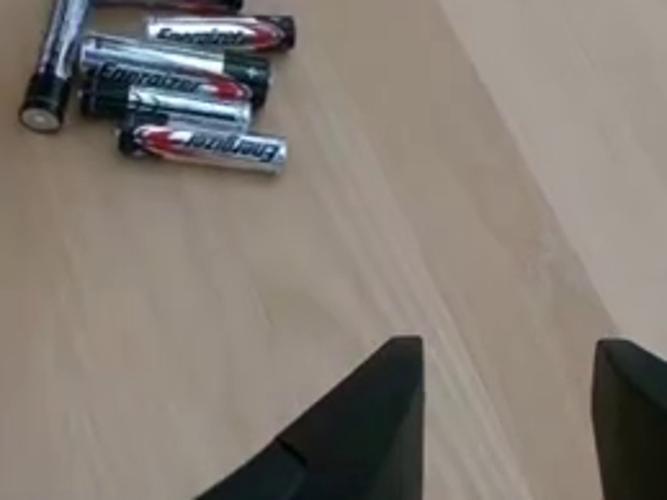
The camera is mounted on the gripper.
Compute the depth of the point at [488, 385] in camera coordinates. Tell me briefly.
The camera is 8.5 inches from the point at [488, 385].
Where along the depth axis is the point at [235, 413], counting from the camera? Tell me briefly.
Somewhere near 7.8 inches.
How far does the camera sit from the point at [395, 186]? Tell me briefly.
9.4 inches or so.
From where this photo was taken, how far away is the point at [135, 408]? Tell me briefly.
Maybe 7.6 inches.
